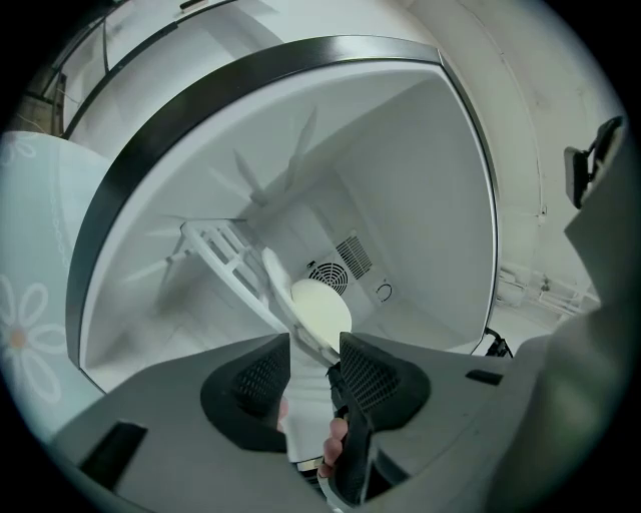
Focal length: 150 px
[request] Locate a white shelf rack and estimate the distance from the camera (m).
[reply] [225, 249], 0.099 m
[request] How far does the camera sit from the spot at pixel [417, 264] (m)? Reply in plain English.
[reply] Looks like 0.226 m.
